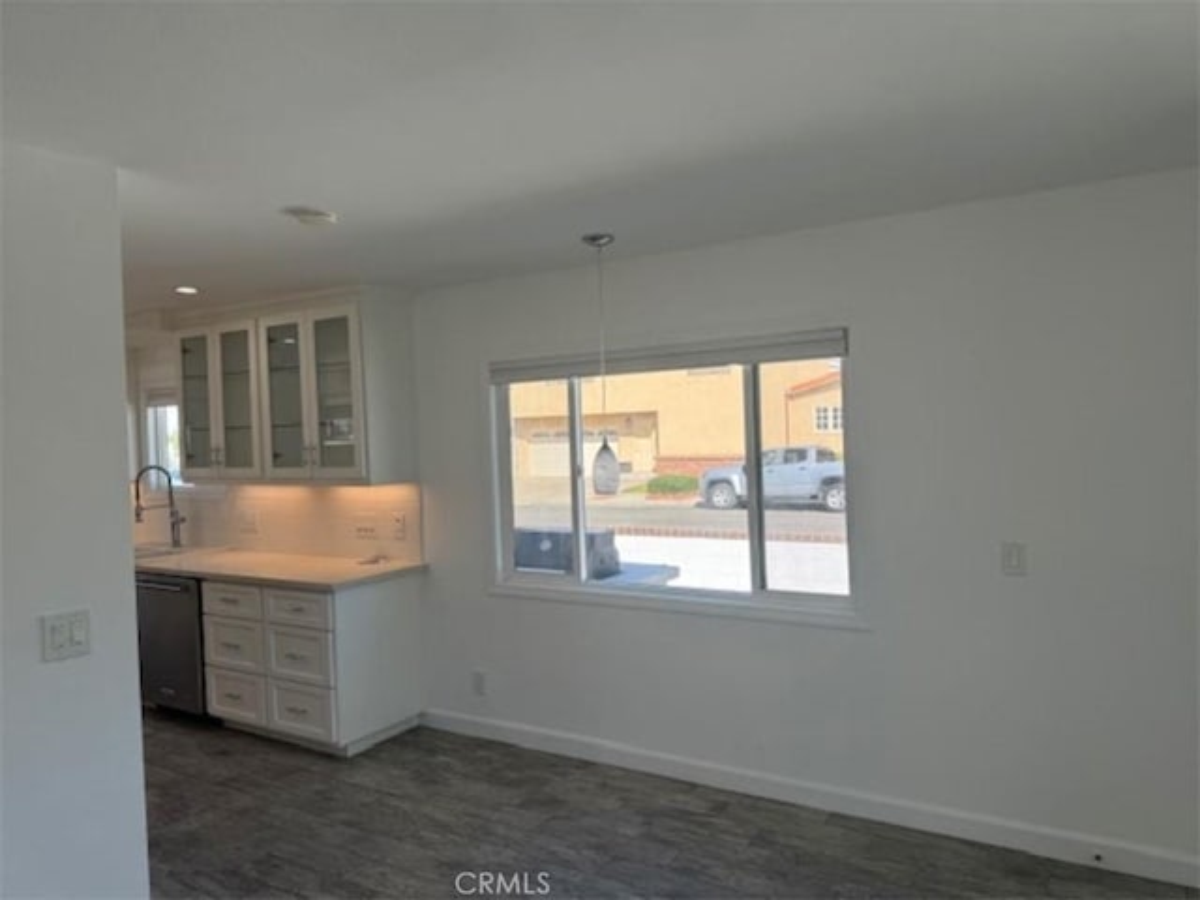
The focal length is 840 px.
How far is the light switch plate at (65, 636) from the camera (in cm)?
217.6
